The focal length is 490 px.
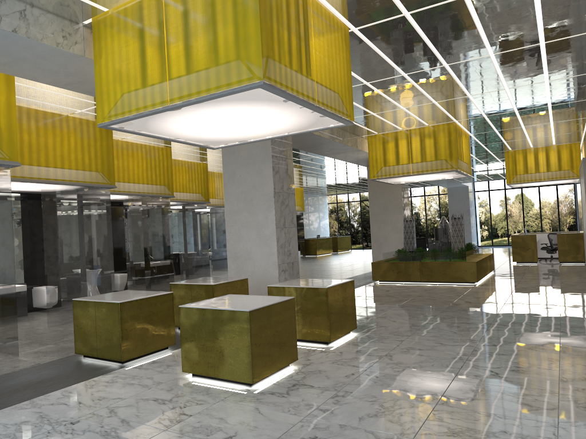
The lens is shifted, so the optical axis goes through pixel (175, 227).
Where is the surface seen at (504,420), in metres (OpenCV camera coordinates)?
(3.72, 2.19, 5.51)

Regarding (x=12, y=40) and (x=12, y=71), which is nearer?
(x=12, y=40)

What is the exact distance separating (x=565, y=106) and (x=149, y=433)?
58.2 feet

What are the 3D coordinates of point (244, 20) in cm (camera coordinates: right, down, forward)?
(92, -267, 629)

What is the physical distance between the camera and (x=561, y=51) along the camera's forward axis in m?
10.6

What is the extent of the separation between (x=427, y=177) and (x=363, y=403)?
15999 mm

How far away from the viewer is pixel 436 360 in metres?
8.09

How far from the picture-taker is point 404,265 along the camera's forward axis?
18995 millimetres

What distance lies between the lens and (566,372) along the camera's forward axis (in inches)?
280

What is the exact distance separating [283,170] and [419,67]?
421cm

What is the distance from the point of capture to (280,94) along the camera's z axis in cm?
662

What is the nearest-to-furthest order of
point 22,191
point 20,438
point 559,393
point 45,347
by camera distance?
1. point 20,438
2. point 559,393
3. point 45,347
4. point 22,191

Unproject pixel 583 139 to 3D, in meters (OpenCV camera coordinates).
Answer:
(18.32, -3.90, 21.83)

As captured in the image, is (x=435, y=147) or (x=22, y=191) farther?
(x=435, y=147)

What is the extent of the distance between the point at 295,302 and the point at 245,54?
5.31 metres

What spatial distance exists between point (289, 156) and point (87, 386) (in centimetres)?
939

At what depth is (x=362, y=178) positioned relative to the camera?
119 feet

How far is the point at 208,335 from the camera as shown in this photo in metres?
7.46

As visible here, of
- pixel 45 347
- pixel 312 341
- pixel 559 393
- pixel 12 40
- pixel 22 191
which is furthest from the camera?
pixel 22 191

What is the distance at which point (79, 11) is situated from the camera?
7.74m

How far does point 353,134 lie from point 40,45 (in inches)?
568

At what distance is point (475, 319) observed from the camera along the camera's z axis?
1137 centimetres

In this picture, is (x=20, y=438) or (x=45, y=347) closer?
(x=20, y=438)
